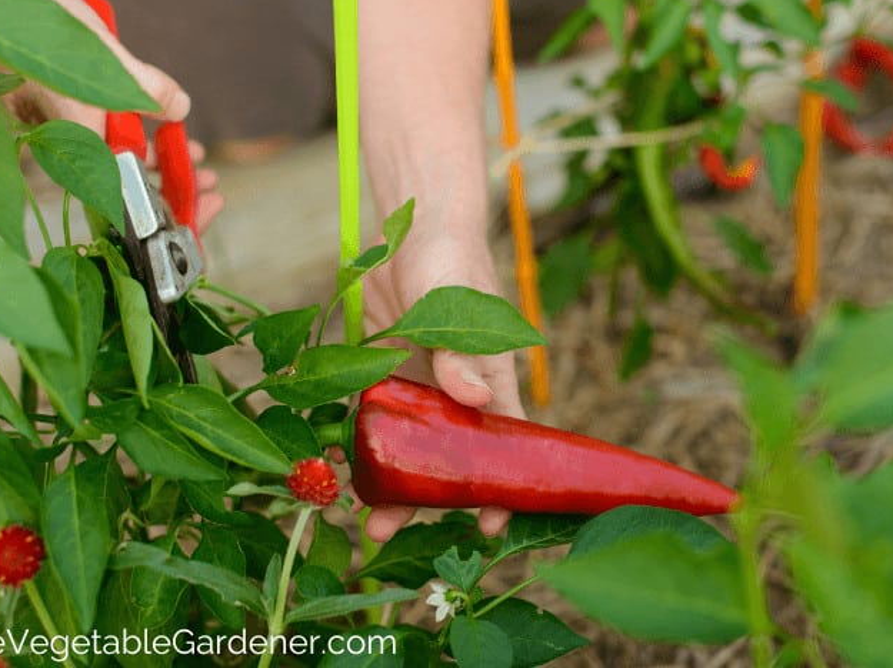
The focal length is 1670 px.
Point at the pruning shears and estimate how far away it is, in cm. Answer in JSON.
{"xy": [156, 213], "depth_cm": 75.3}
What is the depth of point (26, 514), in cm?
65.4
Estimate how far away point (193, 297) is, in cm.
76.5
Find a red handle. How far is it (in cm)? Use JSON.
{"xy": [119, 120], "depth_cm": 79.9}
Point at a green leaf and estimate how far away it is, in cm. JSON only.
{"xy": [42, 42], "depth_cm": 58.1}
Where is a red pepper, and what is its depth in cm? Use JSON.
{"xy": [505, 461], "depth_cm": 77.9}
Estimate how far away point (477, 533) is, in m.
0.783
